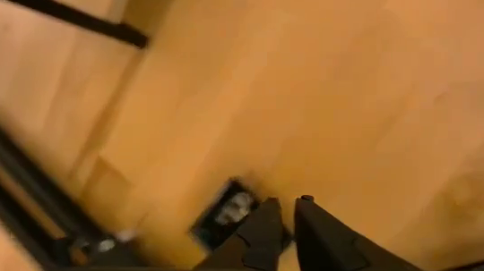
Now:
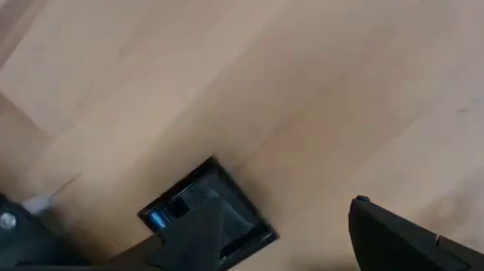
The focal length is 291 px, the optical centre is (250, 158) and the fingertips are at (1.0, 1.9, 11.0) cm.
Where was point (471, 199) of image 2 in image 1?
out of view
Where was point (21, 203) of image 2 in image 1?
[115, 234]
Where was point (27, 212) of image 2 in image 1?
[119, 240]
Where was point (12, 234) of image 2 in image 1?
[107, 256]
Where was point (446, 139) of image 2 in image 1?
[436, 123]
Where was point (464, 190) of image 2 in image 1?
[476, 168]
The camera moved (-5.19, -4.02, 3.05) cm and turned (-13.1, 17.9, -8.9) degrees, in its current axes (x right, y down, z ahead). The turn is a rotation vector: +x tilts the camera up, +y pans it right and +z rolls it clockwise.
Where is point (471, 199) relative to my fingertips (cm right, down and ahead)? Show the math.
Same point in image 1: out of view, so can't triangulate
Estimated depth ≈ 17.5 cm
Right of the camera ≈ 13.5 cm
Down from the camera ≈ 2.5 cm
From the fingertips = (right, down, depth) − fingertips = (13.5, 2.5, 17.5) − (1.0, 1.9, 11.0) = (12.5, 0.6, 6.5) cm
Would closing now pinch that exact spot? no
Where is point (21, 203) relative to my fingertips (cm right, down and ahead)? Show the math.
Same point in image 1: (115, 234)
Lens distortion: small
Corrected for the turn = (115, 234) rotated by (13.1, -17.9, 8.9) degrees = (-21, 141)
Shift in y = 141 − 203 = -62 px
Pixels from centre = 141 − 158 = -17 px
Depth = (focal length × move down − pixels from centre × move ahead) / shift = (291 × (-4.02) − (-17) × 3.05) / (-62) = (-1169.82 − (-51.85)) / (-62) = -1117.97 / (-62) = 18.0 cm
Right of the camera ≈ -14.3 cm
Down from the camera ≈ 2.9 cm
From the fingertips = (right, down, depth) − fingertips = (-14.3, 2.9, 18.0) − (1.0, 1.9, 11.0) = (-15.3, 1.0, 7.0) cm
Would closing now pinch that exact spot? no
